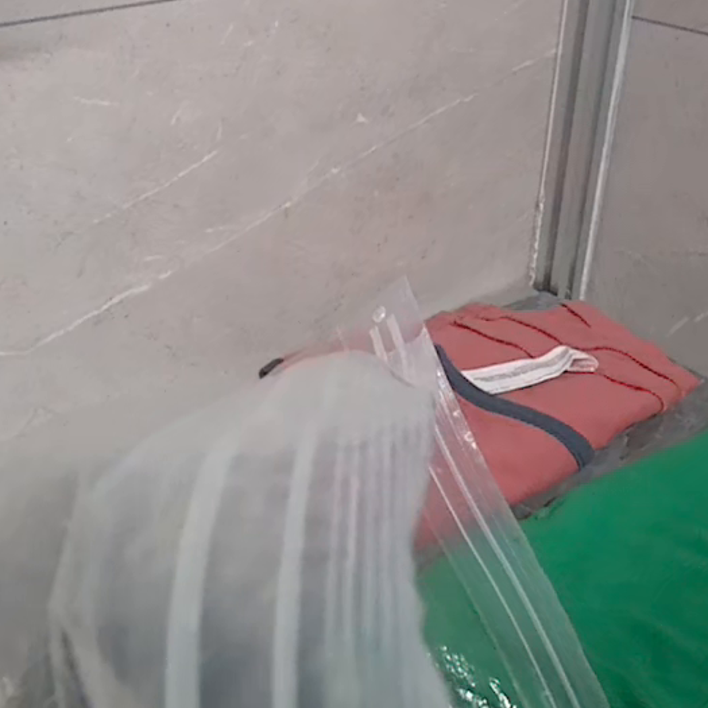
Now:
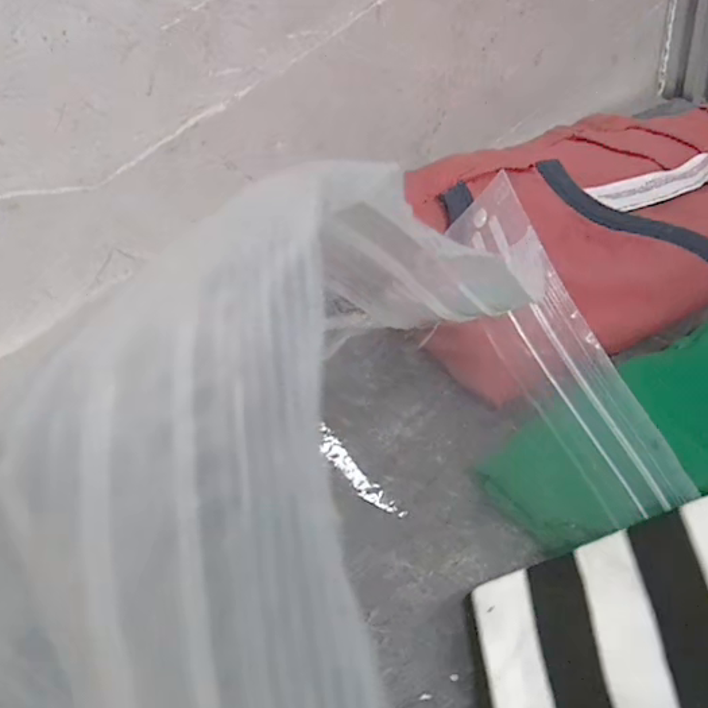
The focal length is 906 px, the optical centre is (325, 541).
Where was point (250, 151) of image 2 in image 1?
[168, 325]
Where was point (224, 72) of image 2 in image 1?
[148, 258]
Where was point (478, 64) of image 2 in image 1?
[372, 257]
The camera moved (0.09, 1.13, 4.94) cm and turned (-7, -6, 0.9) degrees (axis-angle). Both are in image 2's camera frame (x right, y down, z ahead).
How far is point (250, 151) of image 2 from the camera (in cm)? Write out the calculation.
Match in image 1: (168, 325)
Lens distortion: small, but non-square pixels can throw off triangulation
Depth: about 54.8 cm
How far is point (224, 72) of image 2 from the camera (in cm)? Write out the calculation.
Match in image 1: (148, 258)
Lens distortion: small, but non-square pixels can throw off triangulation
Depth: about 51.4 cm
